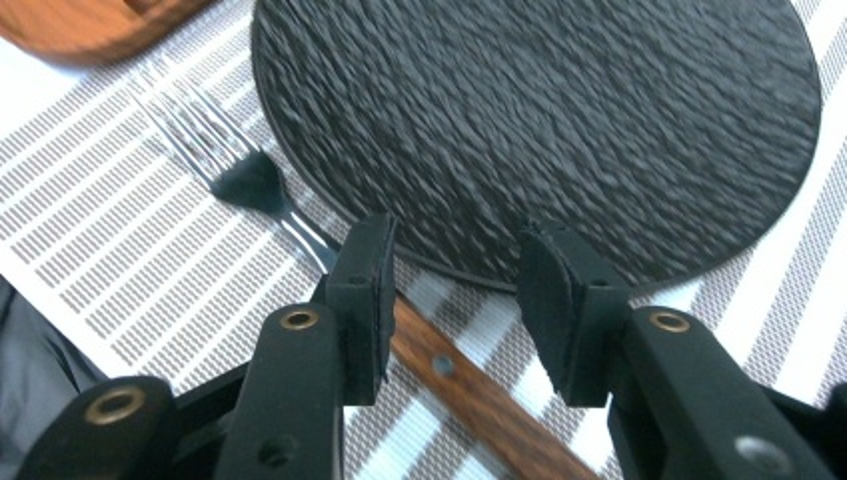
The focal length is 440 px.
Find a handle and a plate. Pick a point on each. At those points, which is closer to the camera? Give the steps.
Handle: pixel (450, 369), depth ≈ 13.6 cm
Plate: pixel (540, 121), depth ≈ 16.3 cm
Comparison: 13.6 < 16.3
Answer: handle
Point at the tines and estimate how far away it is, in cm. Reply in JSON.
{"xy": [180, 129], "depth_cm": 16.3}
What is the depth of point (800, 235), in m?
0.166
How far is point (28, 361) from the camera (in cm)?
21.8
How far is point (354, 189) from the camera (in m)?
0.136
